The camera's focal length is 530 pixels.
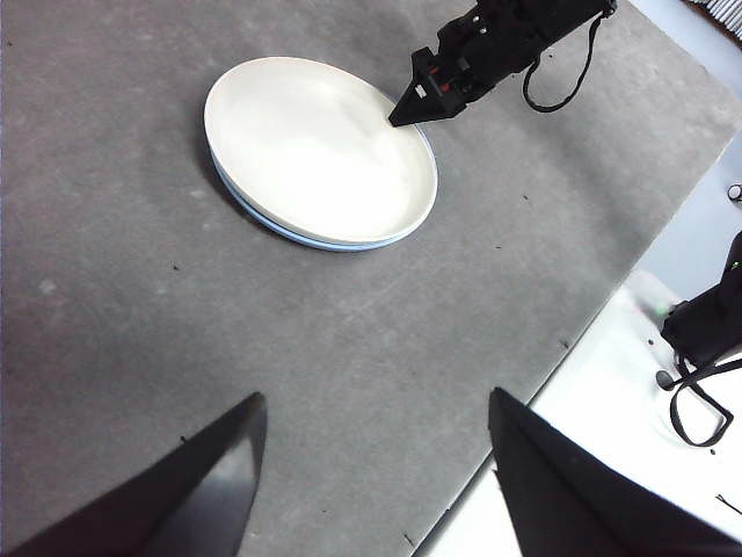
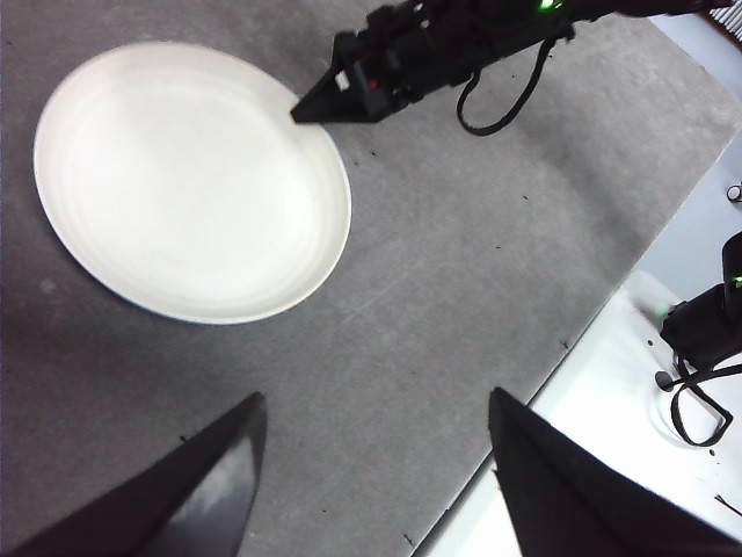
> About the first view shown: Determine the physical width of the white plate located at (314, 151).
20.5 cm.
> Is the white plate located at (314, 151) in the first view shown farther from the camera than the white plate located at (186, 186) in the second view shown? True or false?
True.
